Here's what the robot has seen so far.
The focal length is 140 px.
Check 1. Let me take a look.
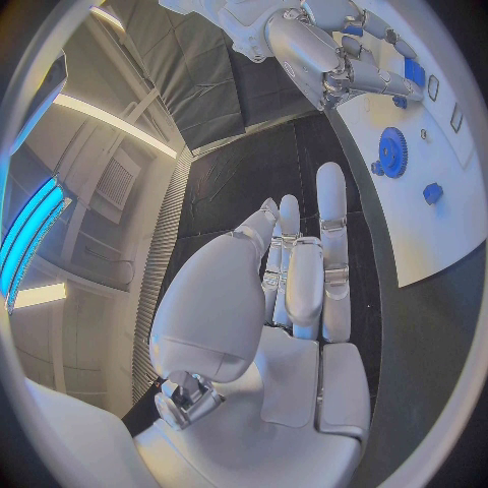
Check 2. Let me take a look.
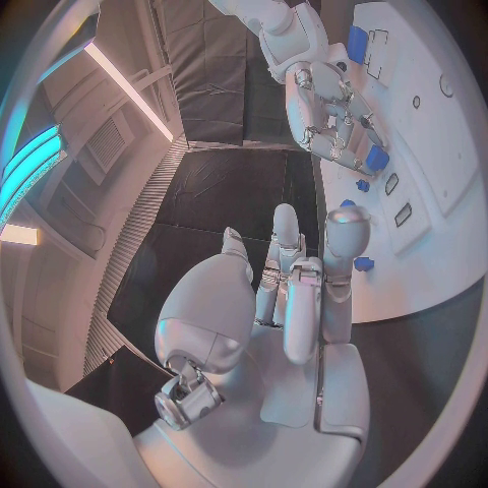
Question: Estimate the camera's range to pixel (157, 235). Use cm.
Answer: Maybe 100.9 centimeters.

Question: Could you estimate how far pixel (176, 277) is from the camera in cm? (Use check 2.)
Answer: Approximately 81.9 centimeters.

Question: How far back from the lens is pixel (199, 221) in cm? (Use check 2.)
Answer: 97.6 centimeters or so.

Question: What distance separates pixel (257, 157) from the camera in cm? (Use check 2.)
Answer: That's 111.4 centimeters.

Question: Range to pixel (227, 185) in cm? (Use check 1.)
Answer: Around 103.5 centimeters.

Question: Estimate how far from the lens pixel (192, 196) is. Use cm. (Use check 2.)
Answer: I'd estimate 108.5 centimeters.

